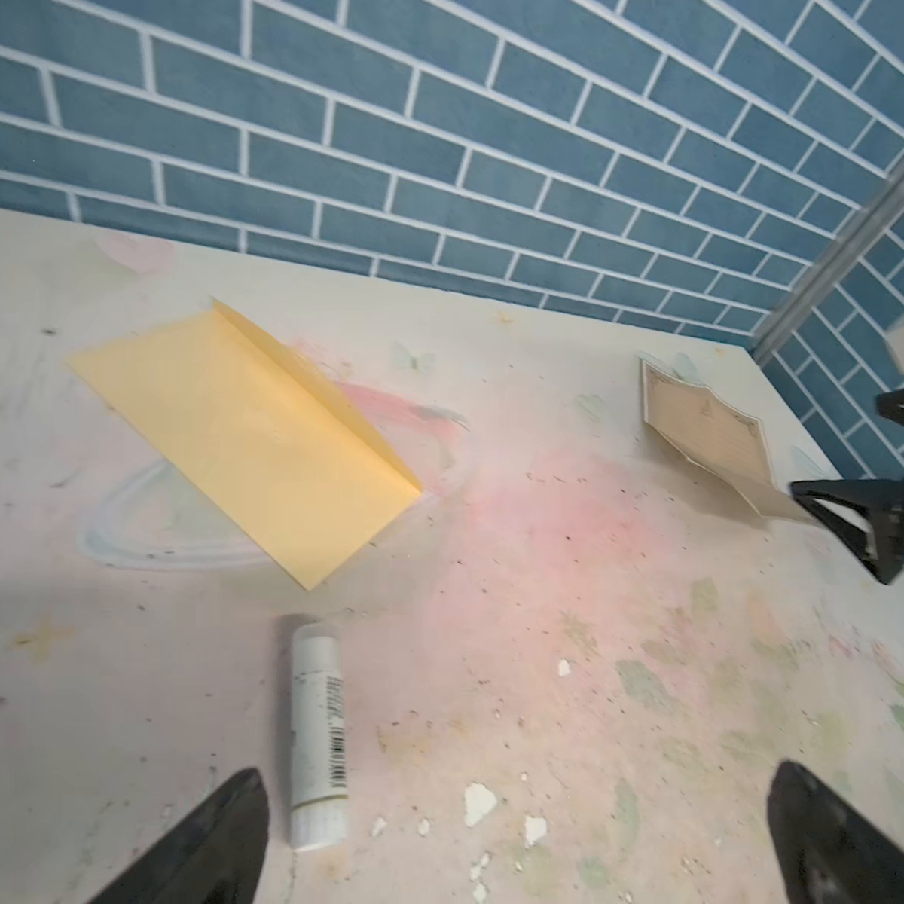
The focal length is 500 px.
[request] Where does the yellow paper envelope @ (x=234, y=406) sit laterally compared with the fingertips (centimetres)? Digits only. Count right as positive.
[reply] -19.7
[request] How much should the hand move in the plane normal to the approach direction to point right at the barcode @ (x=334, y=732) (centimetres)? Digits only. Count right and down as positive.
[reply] -8.7, 12.4
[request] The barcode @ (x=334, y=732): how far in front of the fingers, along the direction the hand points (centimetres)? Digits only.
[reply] 11.6
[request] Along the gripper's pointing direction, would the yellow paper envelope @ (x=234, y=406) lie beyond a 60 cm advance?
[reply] no
